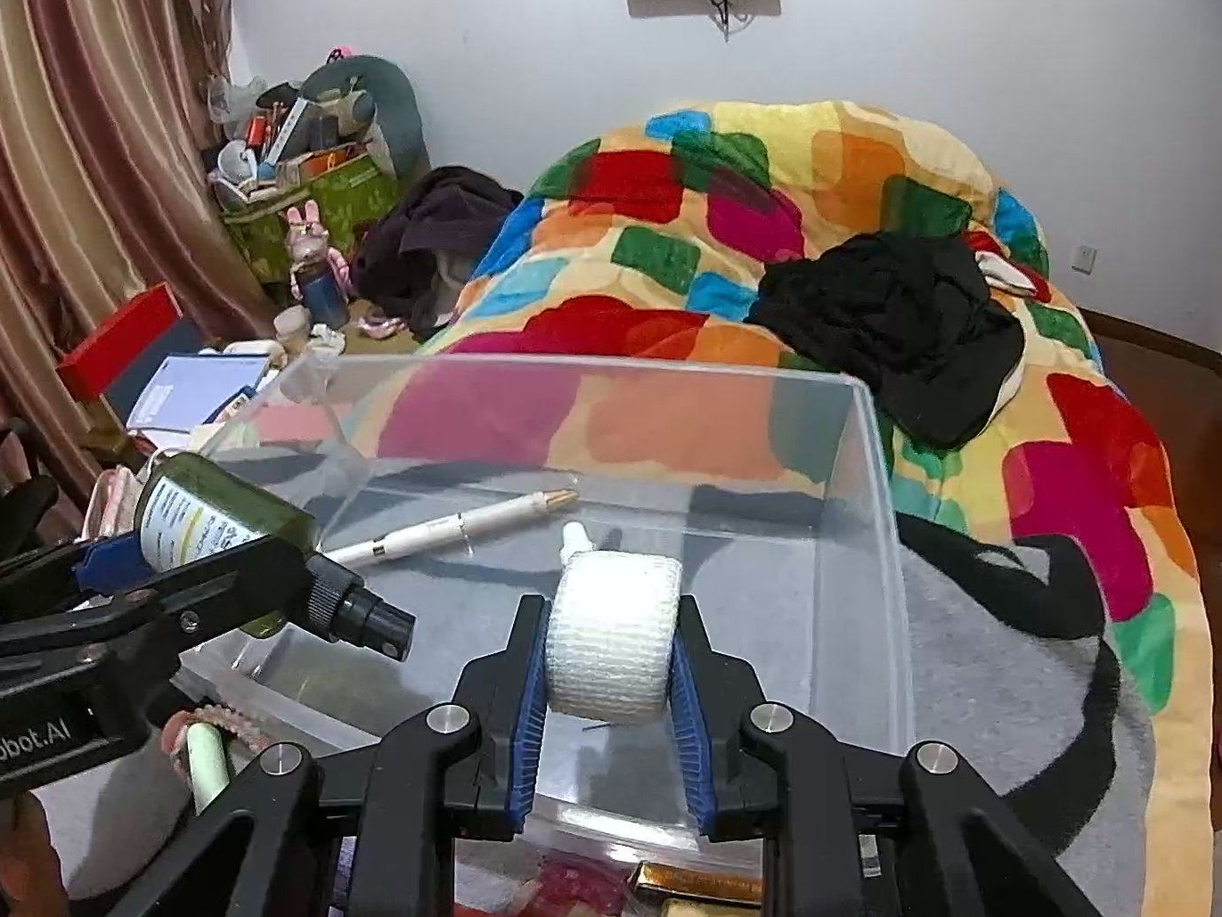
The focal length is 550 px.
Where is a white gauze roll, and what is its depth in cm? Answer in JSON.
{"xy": [613, 609], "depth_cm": 10.4}
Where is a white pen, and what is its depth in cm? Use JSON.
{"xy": [425, 536], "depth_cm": 23.0}
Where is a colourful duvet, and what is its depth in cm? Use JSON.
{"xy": [638, 247], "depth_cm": 61.5}
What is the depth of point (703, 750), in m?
0.071
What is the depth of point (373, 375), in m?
0.238
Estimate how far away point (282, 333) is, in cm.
91.6
